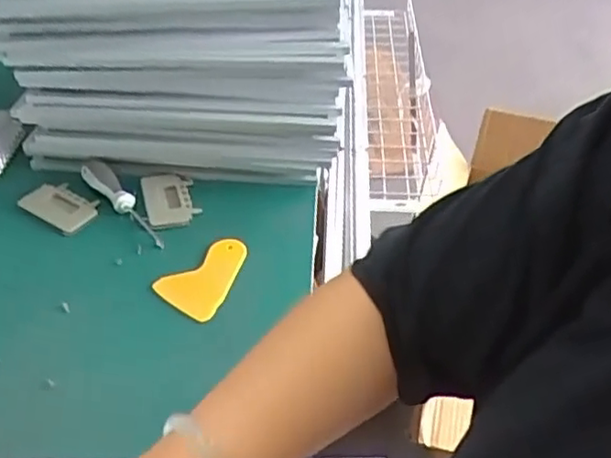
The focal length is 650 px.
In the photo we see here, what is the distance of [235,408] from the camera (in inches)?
15.47

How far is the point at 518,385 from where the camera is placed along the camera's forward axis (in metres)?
0.31

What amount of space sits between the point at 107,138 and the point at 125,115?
4.1 cm

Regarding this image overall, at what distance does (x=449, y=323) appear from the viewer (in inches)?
14.35

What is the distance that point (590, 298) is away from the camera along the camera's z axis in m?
0.27

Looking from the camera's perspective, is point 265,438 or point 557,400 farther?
point 265,438

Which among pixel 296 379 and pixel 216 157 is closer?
pixel 296 379

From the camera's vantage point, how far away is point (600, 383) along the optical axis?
0.835 feet

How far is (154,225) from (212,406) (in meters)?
0.33

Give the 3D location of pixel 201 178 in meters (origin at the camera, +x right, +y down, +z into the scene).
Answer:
(-0.119, -0.058, 0.747)

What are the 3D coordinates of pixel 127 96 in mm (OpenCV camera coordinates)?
(-186, -139, 684)

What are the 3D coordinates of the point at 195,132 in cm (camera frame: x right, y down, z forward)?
(-11.9, -10.5, 70.8)

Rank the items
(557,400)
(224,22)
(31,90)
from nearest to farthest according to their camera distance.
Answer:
1. (557,400)
2. (224,22)
3. (31,90)

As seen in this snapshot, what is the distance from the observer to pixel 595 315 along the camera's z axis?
268 mm

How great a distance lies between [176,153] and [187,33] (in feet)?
0.49

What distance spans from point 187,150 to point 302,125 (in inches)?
5.44

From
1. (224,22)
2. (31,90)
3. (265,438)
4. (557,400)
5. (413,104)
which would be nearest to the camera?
(557,400)

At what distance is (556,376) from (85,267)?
0.49 meters

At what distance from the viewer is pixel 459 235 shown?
0.36m

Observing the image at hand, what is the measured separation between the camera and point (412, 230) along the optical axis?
0.41 meters

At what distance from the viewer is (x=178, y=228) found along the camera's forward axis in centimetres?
69.1

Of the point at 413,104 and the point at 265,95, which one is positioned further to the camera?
the point at 413,104

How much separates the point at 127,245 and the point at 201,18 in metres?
0.24
